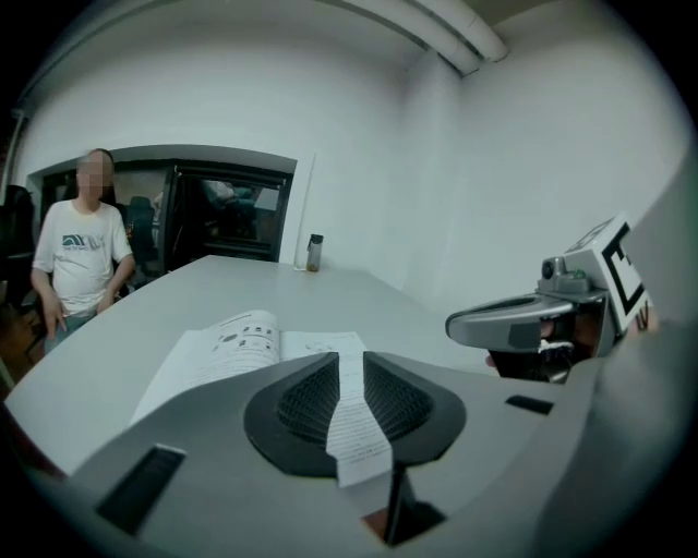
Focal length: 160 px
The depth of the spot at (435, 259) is seven hundred thirty-nine millimetres.
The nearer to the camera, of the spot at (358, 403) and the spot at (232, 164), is the spot at (358, 403).
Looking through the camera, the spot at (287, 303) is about four hundred forty millimetres away.
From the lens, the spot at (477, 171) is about five hundred sixty-two millimetres away.
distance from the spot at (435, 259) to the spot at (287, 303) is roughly six hundred seventy-seven millimetres
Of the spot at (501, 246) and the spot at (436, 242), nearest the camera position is the spot at (501, 246).
